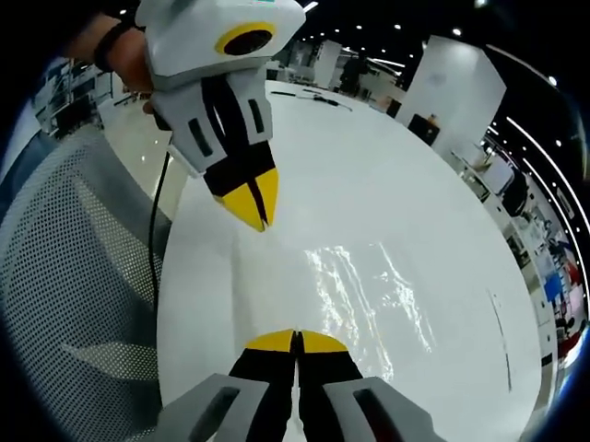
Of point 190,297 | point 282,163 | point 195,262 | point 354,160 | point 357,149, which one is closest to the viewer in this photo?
point 190,297

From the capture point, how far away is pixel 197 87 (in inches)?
3.41

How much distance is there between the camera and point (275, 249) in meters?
0.223

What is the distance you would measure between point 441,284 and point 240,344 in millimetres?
309

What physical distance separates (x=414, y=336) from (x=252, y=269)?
214 millimetres

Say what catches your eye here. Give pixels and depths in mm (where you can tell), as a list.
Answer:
- table (369, 166): 441 mm
- black cable (152, 230)
- bag (369, 295): 212 mm

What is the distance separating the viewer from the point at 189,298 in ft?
0.531

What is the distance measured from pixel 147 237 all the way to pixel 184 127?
151 millimetres

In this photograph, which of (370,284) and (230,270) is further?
(370,284)

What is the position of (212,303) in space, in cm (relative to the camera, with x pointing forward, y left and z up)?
(16.6, 7.9, -6.7)

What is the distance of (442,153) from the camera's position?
154.0 centimetres

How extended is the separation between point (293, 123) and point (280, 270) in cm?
46.9

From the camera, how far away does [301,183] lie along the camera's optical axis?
0.317m

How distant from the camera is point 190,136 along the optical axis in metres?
0.099

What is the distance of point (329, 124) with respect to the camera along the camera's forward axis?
594 mm

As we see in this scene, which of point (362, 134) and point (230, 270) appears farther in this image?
point (362, 134)

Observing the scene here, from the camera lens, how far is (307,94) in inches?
37.08

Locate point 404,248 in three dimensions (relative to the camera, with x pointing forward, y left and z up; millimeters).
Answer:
(281, -176, -24)
